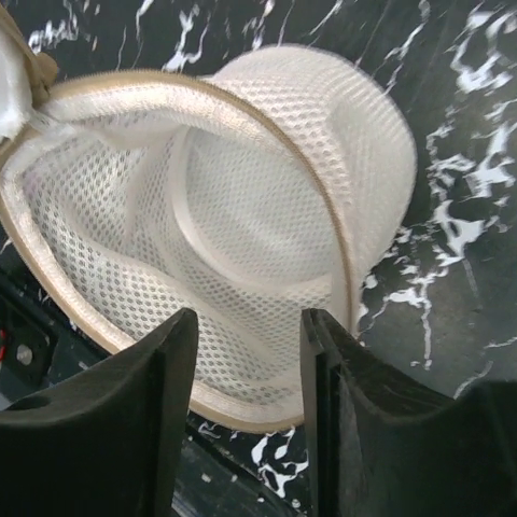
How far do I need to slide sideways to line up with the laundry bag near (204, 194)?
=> My estimate is 0.031 m left.
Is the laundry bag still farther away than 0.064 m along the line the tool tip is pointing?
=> yes
